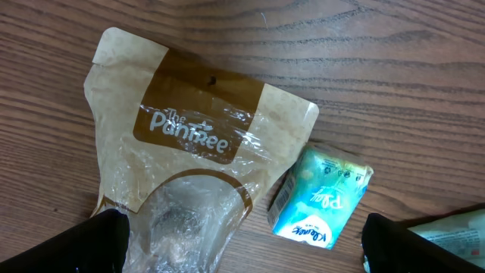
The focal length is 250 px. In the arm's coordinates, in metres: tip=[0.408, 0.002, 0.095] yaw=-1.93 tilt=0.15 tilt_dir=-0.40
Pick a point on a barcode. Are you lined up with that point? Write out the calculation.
Barcode: pixel (282, 200)
Spot straight below the gripper: (241, 150)
Gap right in the picture ≈ 0.032 m
Gap up in the picture ≈ -0.042 m
Picture right, in the arm's axes = (cos(yaw), sin(yaw)) = (cos(-1.93), sin(-1.93)) = (-0.352, -0.936)
Picture up, in the arm's axes = (-sin(yaw), cos(yaw)) = (0.936, -0.352)
Move = gap right * picture right + gap up * picture up = 0.032 * (-0.352, -0.936) + (-0.042) * (0.936, -0.352) = (-0.051, -0.015) m
Target = tip + move = (0.408, 0.002) + (-0.051, -0.015) = (0.357, -0.013) m
Length of the move = sqrt((-0.051)^2 + (-0.015)^2) = 0.053 m
Lined up (within 0.02 m)? 0.053 >= 0.02, so no
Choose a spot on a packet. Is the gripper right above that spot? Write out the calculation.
Packet: pixel (329, 175)
Spot straight below the gripper: (241, 150)
Gap right in the picture ≈ 0.061 m
Gap up in the picture ≈ -0.014 m
Picture right, in the arm's axes = (cos(yaw), sin(yaw)) = (cos(-1.93), sin(-1.93)) = (-0.352, -0.936)
Picture up, in the arm's axes = (-sin(yaw), cos(yaw)) = (0.936, -0.352)
Move = gap right * picture right + gap up * picture up = 0.061 * (-0.352, -0.936) + (-0.014) * (0.936, -0.352) = (-0.035, -0.052) m
Target = tip + move = (0.408, 0.002) + (-0.035, -0.052) = (0.373, -0.050) m
Length of the move = sqrt((-0.035)^2 + (-0.052)^2) = 0.063 m
Lined up (within 0.02 m)? 0.063 >= 0.02, so no
